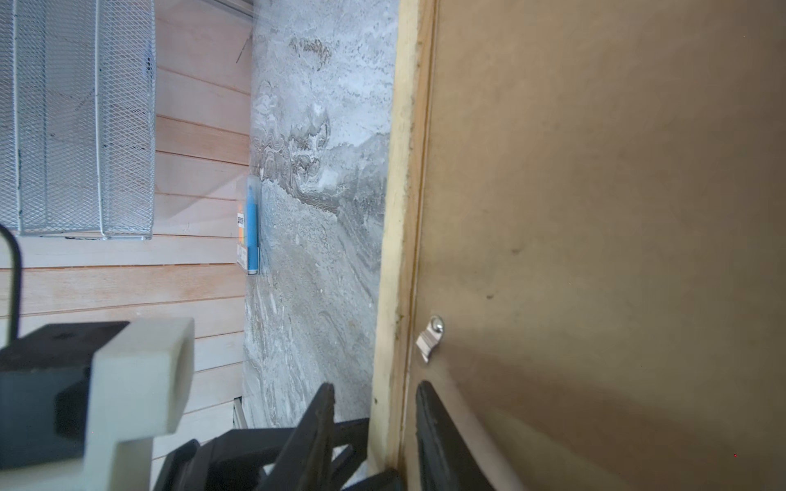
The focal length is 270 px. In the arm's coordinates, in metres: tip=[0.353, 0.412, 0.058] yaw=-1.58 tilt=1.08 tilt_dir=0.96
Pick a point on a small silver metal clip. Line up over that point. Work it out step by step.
Small silver metal clip: pixel (430, 338)
Going straight down, the gripper lands at: (434, 376)
Gap right in the picture ≈ -0.001 m
Gap up in the picture ≈ 0.014 m
Picture right, in the arm's axes = (cos(yaw), sin(yaw)) = (cos(-1.58), sin(-1.58)) = (-0.009, -1.000)
Picture up, in the arm's axes = (-sin(yaw), cos(yaw)) = (1.000, -0.009)
Move = gap right * picture right + gap up * picture up = -0.001 * (-0.009, -1.000) + 0.014 * (1.000, -0.009) = (0.014, 0.001) m
Goal = tip + move = (0.353, 0.412) + (0.014, 0.001) = (0.367, 0.413) m
Distance to move = sqrt(0.014^2 + 0.001^2) = 0.014 m
Lined up already (within 0.02 m)? 0.014 < 0.02, so yes
